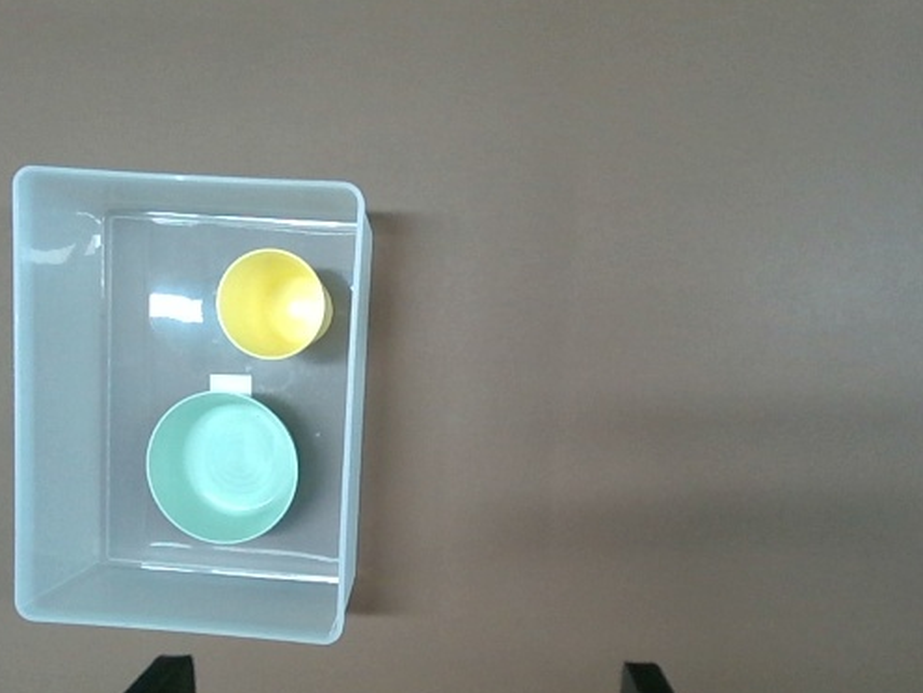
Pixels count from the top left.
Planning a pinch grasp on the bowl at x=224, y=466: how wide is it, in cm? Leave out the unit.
11.9
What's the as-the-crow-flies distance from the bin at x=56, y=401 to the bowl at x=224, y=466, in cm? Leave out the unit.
13.5
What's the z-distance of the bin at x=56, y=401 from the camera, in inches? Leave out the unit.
21.5
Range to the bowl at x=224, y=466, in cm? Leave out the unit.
60.4
